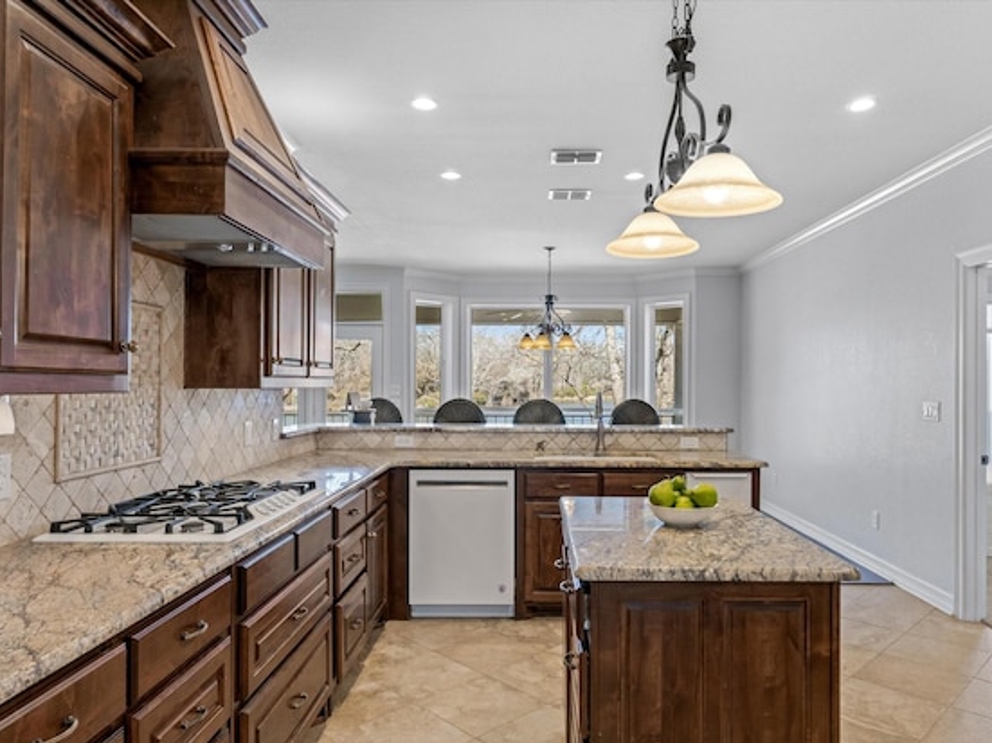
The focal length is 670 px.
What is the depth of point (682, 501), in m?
2.076
